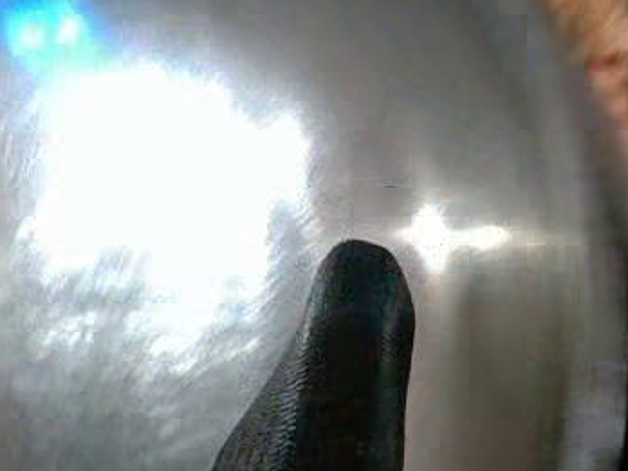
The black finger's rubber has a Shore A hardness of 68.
Question: The spot at (589, 410) vs the spot at pixel (105, 237): is the first one farther from the camera?
Answer: nope

Question: Let me check the distance from the spot at (589, 410) to the spot at (479, 101). [mm]
Answer: A string stretched from the spot at (589, 410) to the spot at (479, 101) would measure 47 millimetres.

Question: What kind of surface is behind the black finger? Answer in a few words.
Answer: A shiny, silvery-grey surface

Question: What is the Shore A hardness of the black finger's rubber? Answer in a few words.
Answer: 68 Shore A

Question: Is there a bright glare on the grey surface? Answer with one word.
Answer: Yes

Question: What is the Euclidean distance between the spot at (296, 284) and the spot at pixel (105, 237) (mm)?
Answer: The estimated distance from the spot at pixel (105, 237) to the spot at (296, 284) is 34 millimetres.

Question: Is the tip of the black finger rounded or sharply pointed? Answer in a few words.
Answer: It is rounded

